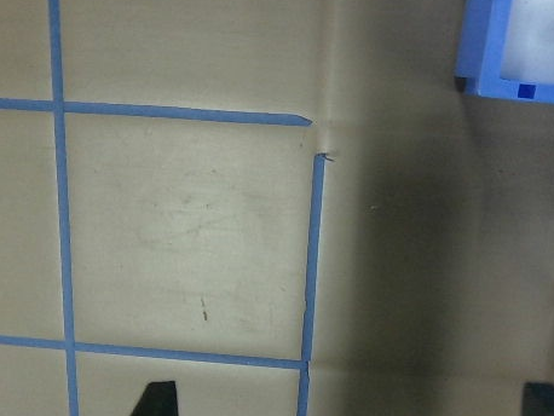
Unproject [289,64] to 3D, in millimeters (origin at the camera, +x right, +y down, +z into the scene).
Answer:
(11, -124, 486)

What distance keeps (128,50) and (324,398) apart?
0.379m

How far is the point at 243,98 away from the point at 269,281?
0.172 m

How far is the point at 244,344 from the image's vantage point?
552mm

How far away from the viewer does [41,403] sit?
0.592 metres

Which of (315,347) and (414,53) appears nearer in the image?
(414,53)

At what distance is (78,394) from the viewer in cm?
58.6

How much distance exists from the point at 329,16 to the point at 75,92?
236 millimetres

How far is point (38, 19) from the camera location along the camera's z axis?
500 millimetres

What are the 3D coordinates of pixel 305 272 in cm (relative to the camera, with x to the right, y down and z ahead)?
(2.7, 6.1, 52.8)

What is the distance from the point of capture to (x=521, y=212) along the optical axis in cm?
49.3

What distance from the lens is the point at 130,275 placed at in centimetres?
54.8

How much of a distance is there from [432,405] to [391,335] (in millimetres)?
85

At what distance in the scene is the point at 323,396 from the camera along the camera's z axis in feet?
1.824

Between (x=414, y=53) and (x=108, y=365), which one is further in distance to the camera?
(x=108, y=365)

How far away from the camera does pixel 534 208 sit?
49.1 cm

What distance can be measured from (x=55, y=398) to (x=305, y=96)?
15.96 inches

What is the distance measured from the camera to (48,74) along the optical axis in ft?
1.674

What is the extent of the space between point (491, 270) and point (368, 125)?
17.6cm

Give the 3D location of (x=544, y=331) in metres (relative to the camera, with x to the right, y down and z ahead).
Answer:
(0.251, 0.116, 0.516)
